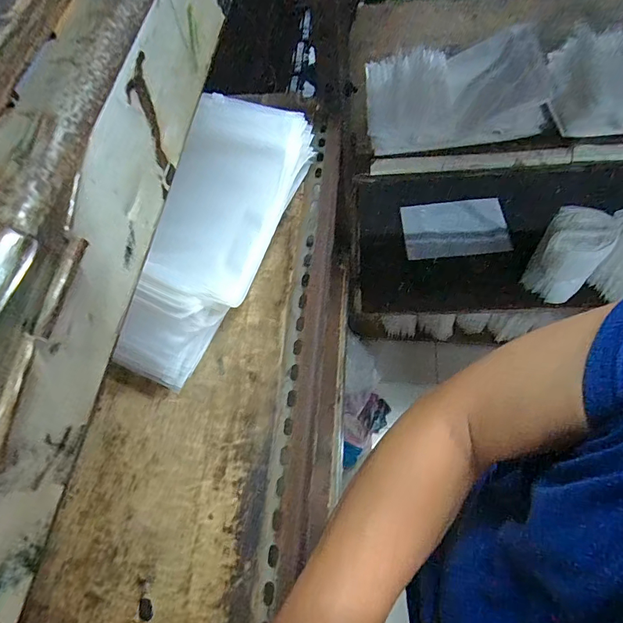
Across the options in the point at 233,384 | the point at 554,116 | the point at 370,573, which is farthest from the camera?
the point at 554,116

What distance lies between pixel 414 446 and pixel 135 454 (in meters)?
0.242

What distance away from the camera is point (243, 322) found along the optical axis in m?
0.424

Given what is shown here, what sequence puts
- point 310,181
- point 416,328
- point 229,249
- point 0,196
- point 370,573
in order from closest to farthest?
1. point 0,196
2. point 370,573
3. point 229,249
4. point 310,181
5. point 416,328

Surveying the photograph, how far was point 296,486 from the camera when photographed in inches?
14.20

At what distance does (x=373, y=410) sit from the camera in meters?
1.347

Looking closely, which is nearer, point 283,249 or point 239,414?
point 239,414

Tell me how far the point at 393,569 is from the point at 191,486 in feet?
0.584

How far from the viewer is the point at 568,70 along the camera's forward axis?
0.737 meters

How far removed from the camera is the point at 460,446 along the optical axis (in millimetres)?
291

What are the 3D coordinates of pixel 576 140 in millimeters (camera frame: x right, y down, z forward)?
(437, -281, 705)

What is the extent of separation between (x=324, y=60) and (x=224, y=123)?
0.646 feet

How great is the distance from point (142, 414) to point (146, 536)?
0.101 metres

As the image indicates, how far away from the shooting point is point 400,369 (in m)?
1.309

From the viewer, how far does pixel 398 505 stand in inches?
11.37

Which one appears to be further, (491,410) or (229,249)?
(229,249)

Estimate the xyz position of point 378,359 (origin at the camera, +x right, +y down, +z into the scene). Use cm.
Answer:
(20.3, 14.5, 129.2)

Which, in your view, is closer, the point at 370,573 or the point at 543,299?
the point at 370,573

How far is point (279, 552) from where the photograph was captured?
13.20 inches

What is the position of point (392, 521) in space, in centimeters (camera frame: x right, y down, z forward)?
(5.4, 13.9, 28.4)

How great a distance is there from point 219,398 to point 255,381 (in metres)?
0.035

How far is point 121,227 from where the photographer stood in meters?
0.098

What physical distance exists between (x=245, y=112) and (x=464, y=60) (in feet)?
1.580
